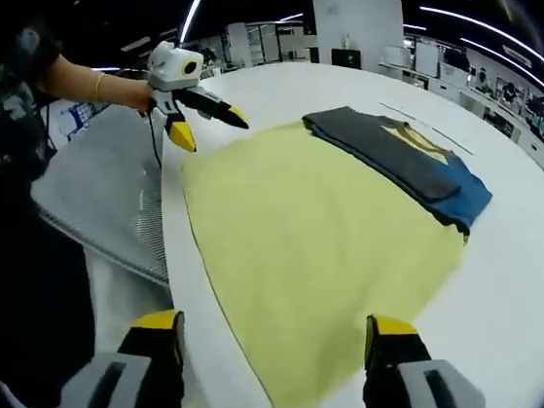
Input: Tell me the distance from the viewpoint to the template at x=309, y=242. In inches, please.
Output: The depth of the template at x=309, y=242 is 7.1 inches.
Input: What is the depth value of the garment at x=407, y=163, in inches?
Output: The depth of the garment at x=407, y=163 is 9.9 inches.
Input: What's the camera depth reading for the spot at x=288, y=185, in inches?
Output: The distance from the camera to the spot at x=288, y=185 is 9.6 inches.
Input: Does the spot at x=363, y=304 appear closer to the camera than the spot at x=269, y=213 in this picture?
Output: Yes
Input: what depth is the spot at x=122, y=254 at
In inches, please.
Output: The distance from the camera to the spot at x=122, y=254 is 6.1 inches.
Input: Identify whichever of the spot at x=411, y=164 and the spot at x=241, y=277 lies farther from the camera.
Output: From the camera's viewpoint, the farther of the spot at x=411, y=164 and the spot at x=241, y=277 is the spot at x=411, y=164.
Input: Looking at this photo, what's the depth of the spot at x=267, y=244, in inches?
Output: The z-distance from the camera to the spot at x=267, y=244 is 7.3 inches.
